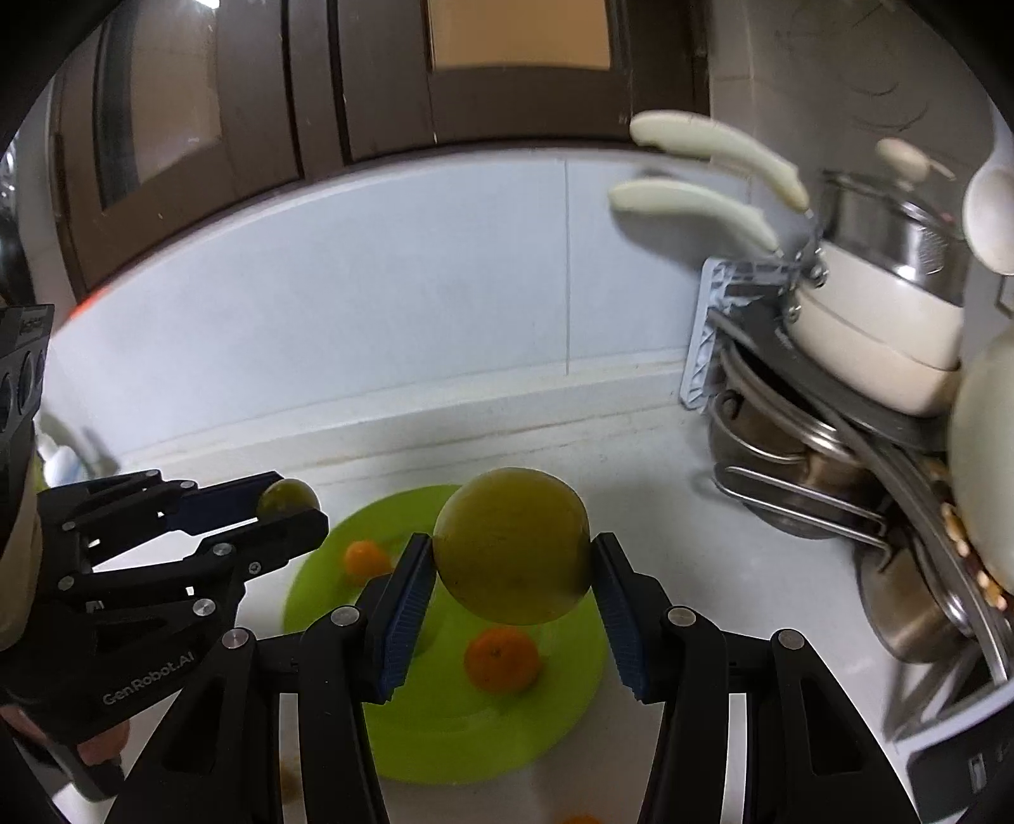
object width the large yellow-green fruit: 2 inches.
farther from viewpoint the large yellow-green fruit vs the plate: The plate.
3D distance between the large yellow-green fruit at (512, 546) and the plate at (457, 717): 7 inches.
